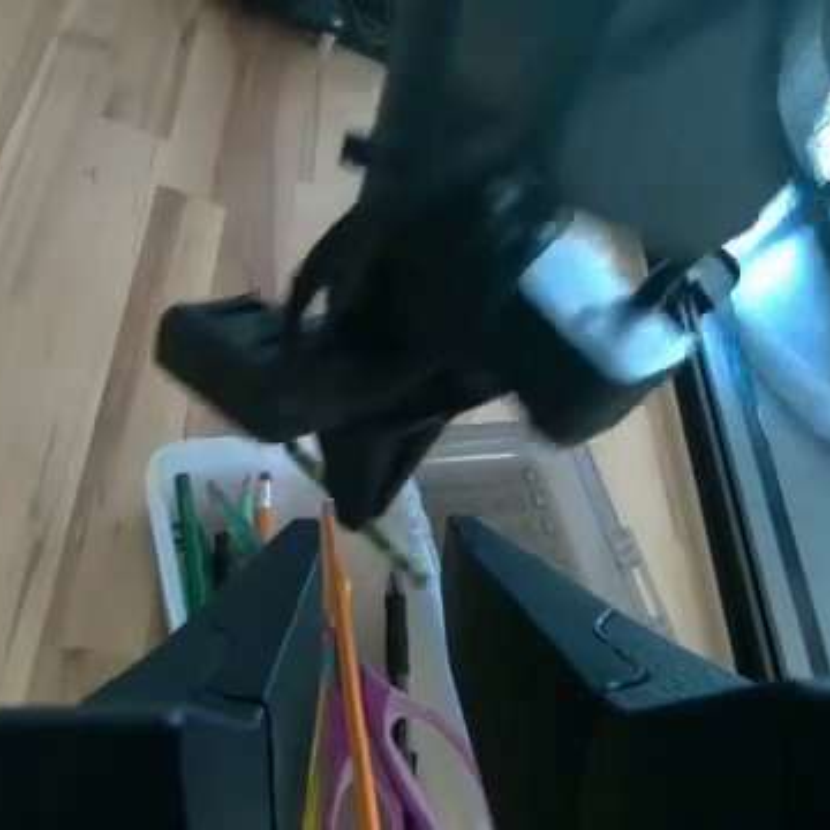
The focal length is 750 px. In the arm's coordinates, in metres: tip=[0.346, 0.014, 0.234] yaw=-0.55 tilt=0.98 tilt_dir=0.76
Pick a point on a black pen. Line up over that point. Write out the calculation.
Black pen: at (397, 625)
Where the gripper would land: (119, 767)
Error right in the picture ≈ 0.126 m
Error up in the picture ≈ 0.069 m
Picture right, in the arm's axes = (cos(yaw), sin(yaw)) = (cos(-0.55), sin(-0.55)) = (0.853, -0.523)
Picture up, in the arm's axes = (-sin(yaw), cos(yaw)) = (0.523, 0.853)
Move = error right * picture right + error up * picture up = 0.126 * (0.853, -0.523) + 0.069 * (0.523, 0.853) = (0.144, -0.007) m
Target = tip + move = (0.346, 0.014) + (0.144, -0.007) = (0.490, 0.007) m
Distance to move = sqrt(0.144^2 + (-0.007)^2) = 0.144 m
Lined up before the move (within 0.02 m)? 0.144 >= 0.02, so no
